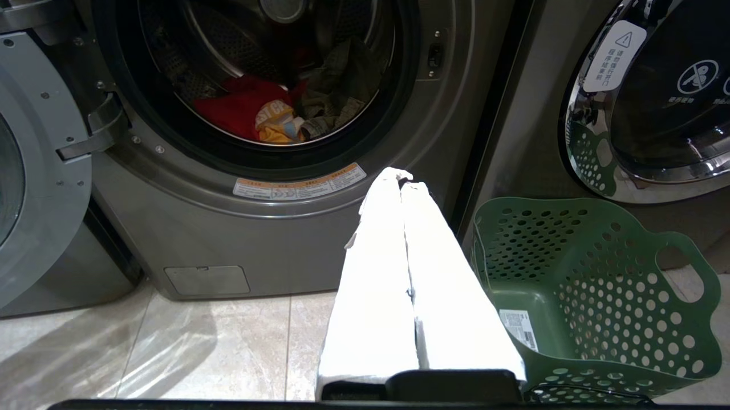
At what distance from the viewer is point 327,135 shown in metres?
0.699

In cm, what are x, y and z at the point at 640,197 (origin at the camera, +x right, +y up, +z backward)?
(52.8, 2.4, -69.6)

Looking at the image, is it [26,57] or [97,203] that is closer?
[26,57]

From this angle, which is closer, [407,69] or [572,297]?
[407,69]

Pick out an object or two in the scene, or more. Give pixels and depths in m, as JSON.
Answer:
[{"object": "floor", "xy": [171, 342], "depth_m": 0.783}, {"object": "basket", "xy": [593, 285], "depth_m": 0.746}]

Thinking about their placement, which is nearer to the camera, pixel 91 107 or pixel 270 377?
pixel 91 107

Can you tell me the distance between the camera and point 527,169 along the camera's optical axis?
65.3cm

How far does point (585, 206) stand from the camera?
71.1cm

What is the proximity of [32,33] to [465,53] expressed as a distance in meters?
0.515

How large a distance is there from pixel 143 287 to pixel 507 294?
2.794ft

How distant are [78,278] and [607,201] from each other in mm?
1053

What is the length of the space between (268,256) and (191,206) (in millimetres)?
180

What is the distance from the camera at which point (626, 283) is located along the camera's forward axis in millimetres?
670

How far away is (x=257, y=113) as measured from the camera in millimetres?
768

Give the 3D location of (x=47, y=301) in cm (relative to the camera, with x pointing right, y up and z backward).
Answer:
(-66.6, -19.4, -79.1)

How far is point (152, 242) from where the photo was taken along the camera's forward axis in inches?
27.00

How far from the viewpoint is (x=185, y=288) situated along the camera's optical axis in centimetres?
79.9

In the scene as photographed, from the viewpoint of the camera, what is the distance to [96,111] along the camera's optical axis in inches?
18.85
